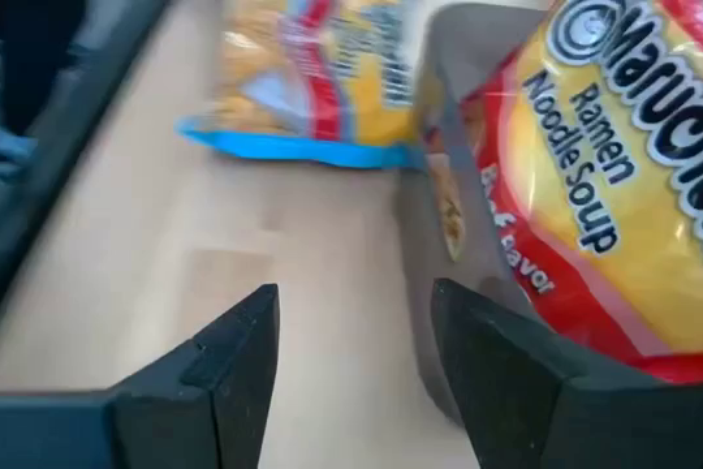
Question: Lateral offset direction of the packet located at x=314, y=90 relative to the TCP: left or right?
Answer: left

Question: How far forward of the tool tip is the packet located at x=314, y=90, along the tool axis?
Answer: 11 cm

